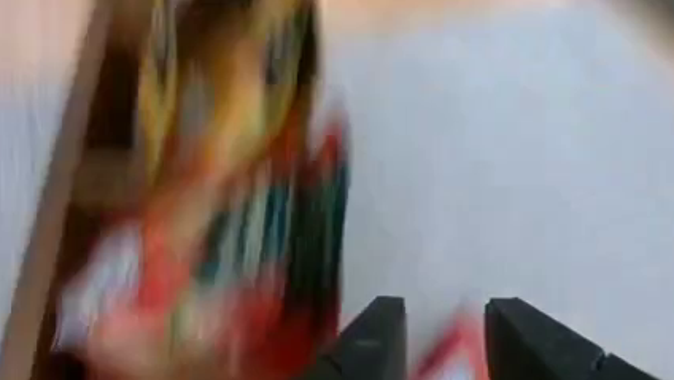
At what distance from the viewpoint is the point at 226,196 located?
0.473ft

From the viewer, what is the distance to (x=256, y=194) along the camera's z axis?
0.475 feet

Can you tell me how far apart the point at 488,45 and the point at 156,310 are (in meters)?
0.257

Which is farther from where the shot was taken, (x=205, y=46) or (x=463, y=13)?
(x=463, y=13)

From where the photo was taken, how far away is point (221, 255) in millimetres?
136

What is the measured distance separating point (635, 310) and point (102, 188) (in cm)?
22.3

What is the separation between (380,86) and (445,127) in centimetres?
4.3

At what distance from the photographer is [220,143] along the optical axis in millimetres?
154

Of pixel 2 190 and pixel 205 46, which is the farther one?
pixel 2 190

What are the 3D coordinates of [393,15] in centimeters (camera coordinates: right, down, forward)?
(3.6, -10.8, 32.5)

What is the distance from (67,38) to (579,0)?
1.065 ft

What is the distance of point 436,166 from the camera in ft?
0.797

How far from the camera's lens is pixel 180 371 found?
0.413 ft

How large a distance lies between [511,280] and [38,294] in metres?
0.175

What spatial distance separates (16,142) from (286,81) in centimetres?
14.1

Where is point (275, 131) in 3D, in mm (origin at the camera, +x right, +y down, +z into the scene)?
(-18, -17, 157)

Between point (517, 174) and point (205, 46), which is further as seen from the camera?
point (517, 174)

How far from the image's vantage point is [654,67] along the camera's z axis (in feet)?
1.022

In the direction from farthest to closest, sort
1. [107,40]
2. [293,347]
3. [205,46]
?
[107,40]
[205,46]
[293,347]

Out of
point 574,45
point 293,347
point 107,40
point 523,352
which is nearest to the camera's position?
point 523,352

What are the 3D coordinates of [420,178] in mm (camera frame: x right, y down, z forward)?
(39, -5, 237)

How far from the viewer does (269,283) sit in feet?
0.436

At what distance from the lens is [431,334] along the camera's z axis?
185mm
